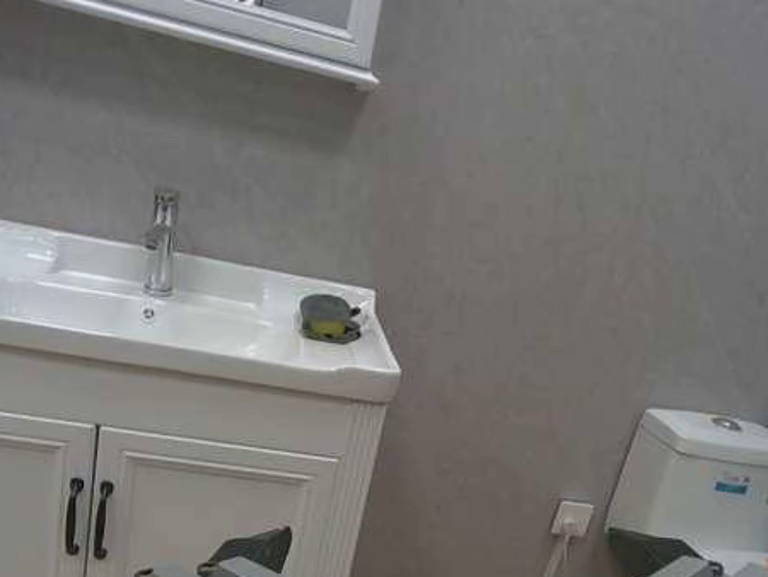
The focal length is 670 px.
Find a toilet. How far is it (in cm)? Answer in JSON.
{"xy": [767, 535], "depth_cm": 147.7}
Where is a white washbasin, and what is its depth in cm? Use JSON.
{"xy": [34, 297], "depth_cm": 112.6}
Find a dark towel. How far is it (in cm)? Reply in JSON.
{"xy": [330, 316], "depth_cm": 116.7}
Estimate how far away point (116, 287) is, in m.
1.207
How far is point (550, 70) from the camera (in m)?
1.270
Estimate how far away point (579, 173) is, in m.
1.343
